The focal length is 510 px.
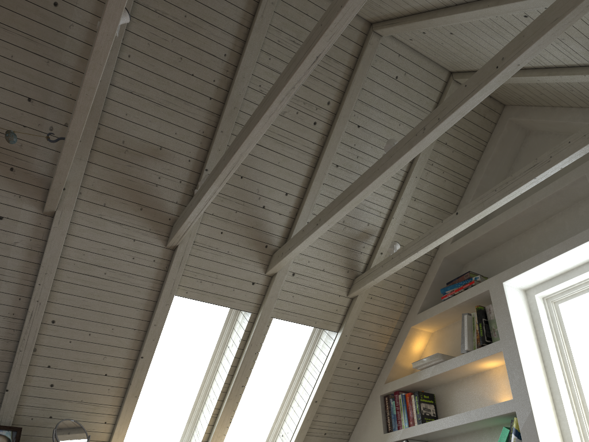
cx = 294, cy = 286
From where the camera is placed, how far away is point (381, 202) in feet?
10.2

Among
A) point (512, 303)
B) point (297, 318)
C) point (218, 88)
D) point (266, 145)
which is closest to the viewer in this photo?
point (218, 88)

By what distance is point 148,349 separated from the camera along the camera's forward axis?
282cm

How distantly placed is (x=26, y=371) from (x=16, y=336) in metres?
0.19

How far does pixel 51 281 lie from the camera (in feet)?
8.16

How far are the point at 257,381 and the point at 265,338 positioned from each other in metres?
0.34

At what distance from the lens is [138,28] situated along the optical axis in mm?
2272

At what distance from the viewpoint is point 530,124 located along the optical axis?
308 centimetres

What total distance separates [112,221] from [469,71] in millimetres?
2098

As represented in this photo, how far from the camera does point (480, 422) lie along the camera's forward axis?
286 centimetres

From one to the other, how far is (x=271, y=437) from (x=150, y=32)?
270 cm

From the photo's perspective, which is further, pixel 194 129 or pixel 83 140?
pixel 194 129

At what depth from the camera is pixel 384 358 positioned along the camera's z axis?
3581mm

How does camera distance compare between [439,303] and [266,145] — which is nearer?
[266,145]

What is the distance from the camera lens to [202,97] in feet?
8.14

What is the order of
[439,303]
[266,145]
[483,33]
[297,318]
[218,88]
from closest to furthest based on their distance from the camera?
[483,33], [218,88], [266,145], [297,318], [439,303]

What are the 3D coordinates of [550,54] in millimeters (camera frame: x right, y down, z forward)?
(1125, -1017, 2221)

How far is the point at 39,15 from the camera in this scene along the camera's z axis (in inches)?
83.3

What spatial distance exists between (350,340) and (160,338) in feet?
4.04

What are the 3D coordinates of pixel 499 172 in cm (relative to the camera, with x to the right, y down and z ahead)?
(132, -74, 326)

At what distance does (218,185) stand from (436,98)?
5.05 feet

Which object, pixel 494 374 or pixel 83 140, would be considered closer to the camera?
pixel 83 140

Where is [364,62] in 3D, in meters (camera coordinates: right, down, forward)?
(0.37, -1.19, 2.69)
